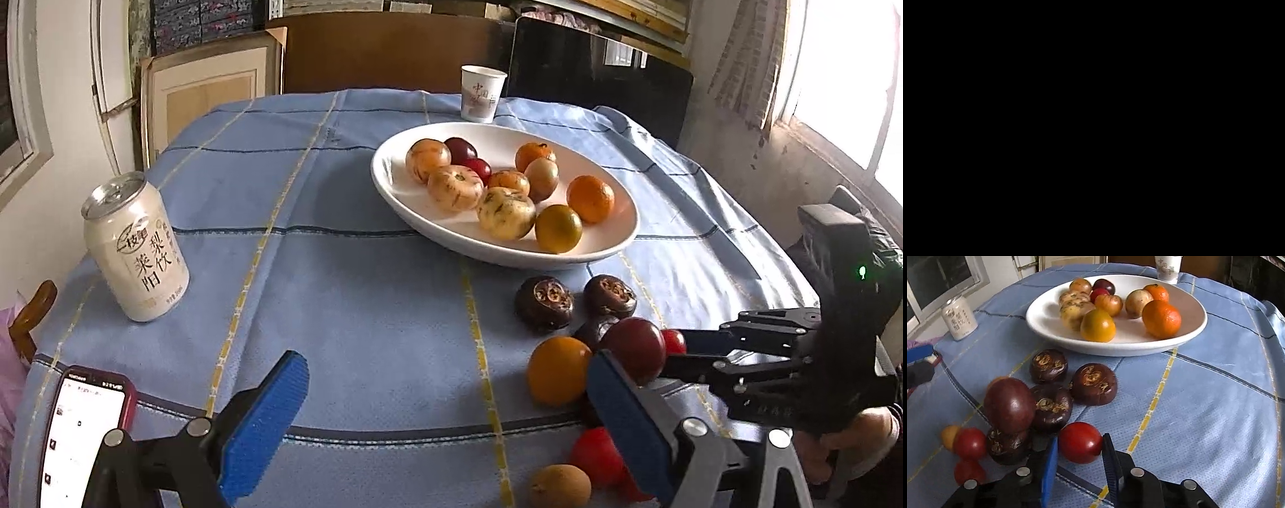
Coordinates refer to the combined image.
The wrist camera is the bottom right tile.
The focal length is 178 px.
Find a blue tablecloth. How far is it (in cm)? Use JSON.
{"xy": [1210, 405], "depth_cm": 13.5}
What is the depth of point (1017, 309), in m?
0.34
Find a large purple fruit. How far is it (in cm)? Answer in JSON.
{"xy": [1010, 405], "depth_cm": 10.8}
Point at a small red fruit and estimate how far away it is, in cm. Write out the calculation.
Pixel: (1080, 442)
Opposite edges: (1080, 421), (1080, 464)
Size in pixels = 464 - 421 = 43 px
Real size: about 2.9 cm
Depth = focal length * real size / size in pixels = 178 * 2.9 / 43 = 12.0 cm
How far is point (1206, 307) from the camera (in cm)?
25.2
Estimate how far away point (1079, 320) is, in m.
0.19
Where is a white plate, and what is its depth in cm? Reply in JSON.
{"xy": [1189, 332], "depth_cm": 14.5}
